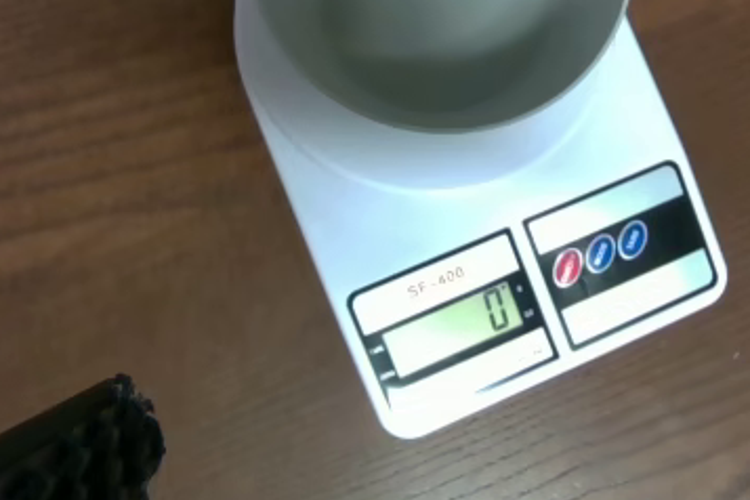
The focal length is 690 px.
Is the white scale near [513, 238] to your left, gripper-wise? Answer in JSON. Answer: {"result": false}
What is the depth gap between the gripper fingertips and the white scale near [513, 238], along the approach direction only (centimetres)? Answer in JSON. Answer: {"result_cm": 15.8}
